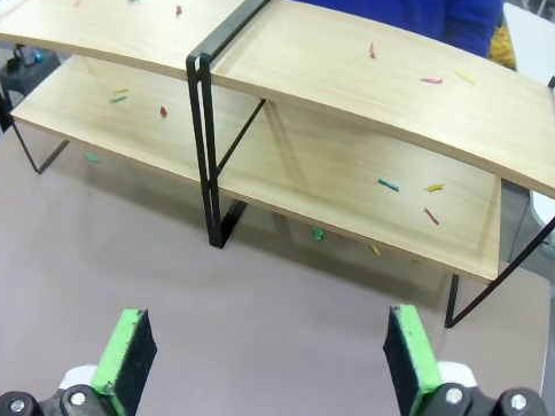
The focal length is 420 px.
**Question:** For this photo, is the shelves at pixel (x=297, y=71) or pixel (x=171, y=220) closer to the camera?
A. the shelves at pixel (x=297, y=71) B. pixel (x=171, y=220)
**Answer:** A. the shelves at pixel (x=297, y=71)

**Question:** depth of pixel (x=344, y=141)
A. 24 cm B. 95 cm C. 38 cm D. 60 cm
**Answer:** D. 60 cm

**Question:** Which object, pixel (x=334, y=331) or pixel (x=129, y=32), has more distance to the camera?
A. pixel (x=129, y=32) B. pixel (x=334, y=331)
**Answer:** B. pixel (x=334, y=331)

